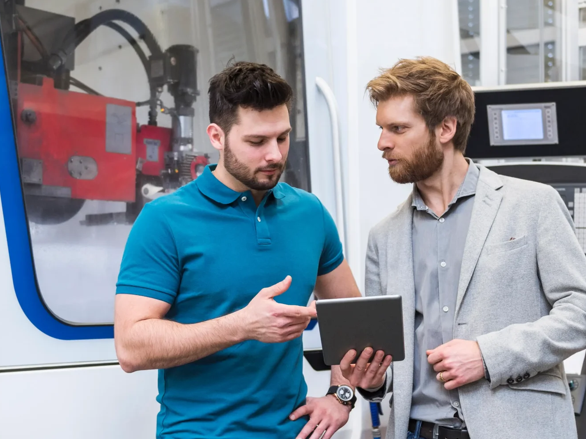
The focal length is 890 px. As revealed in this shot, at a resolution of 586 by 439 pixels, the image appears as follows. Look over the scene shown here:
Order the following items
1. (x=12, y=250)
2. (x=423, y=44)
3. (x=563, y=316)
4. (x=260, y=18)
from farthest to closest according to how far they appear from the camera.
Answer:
(x=423, y=44) > (x=260, y=18) > (x=12, y=250) > (x=563, y=316)

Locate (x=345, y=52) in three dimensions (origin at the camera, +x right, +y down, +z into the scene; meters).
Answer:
(0.17, -0.55, 2.96)

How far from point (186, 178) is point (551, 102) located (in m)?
1.23

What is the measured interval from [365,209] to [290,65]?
20.8 inches

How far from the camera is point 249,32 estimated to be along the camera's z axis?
105 inches

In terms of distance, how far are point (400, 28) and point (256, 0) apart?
0.68 metres

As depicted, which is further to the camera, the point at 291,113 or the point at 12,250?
the point at 291,113

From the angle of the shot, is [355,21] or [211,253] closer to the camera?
[211,253]

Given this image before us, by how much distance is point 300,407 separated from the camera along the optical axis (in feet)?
6.18

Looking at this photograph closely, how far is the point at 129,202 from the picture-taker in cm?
230

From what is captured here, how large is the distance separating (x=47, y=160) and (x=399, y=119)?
2.74ft

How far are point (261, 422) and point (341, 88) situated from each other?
1.44 metres

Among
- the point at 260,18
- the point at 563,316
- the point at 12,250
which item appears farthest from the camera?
the point at 260,18

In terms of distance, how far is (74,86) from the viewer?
222 cm

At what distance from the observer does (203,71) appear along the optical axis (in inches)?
100

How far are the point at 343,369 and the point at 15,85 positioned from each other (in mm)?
1015

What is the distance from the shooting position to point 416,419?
1822mm

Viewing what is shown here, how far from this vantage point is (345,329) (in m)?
1.64

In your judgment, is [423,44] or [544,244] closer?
[544,244]

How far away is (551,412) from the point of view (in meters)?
1.71

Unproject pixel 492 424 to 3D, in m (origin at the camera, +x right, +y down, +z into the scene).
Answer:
(0.38, 0.39, 1.68)

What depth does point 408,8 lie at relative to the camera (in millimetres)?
3203

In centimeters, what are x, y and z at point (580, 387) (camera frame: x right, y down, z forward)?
(75, 44, 233)
